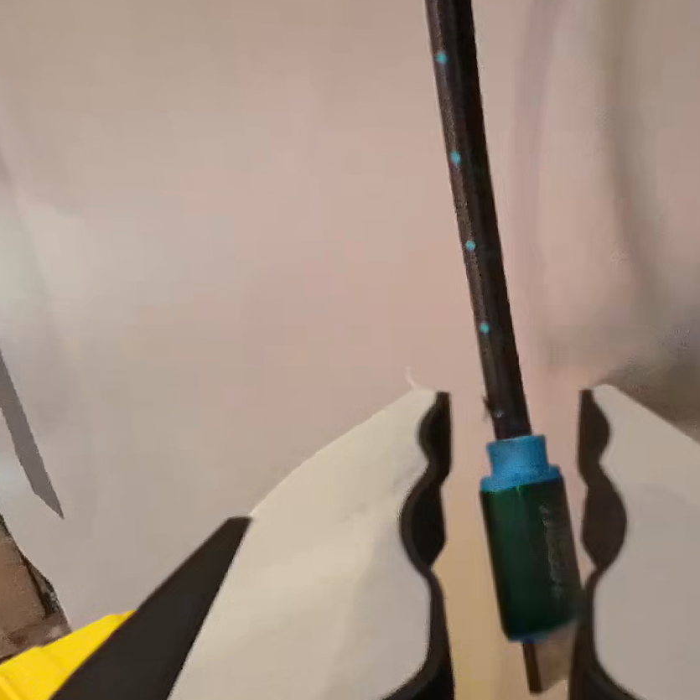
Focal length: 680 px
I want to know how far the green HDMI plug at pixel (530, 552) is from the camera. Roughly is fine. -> It's roughly 10 centimeters from the lens.
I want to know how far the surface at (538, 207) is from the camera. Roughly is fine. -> It's roughly 13 centimeters from the lens.
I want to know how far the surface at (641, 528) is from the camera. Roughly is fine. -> It's roughly 8 centimeters from the lens.
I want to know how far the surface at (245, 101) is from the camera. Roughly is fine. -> It's roughly 20 centimeters from the lens.
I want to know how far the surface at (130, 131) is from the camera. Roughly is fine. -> It's roughly 25 centimeters from the lens.
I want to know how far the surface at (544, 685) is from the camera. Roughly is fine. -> It's roughly 11 centimeters from the lens.
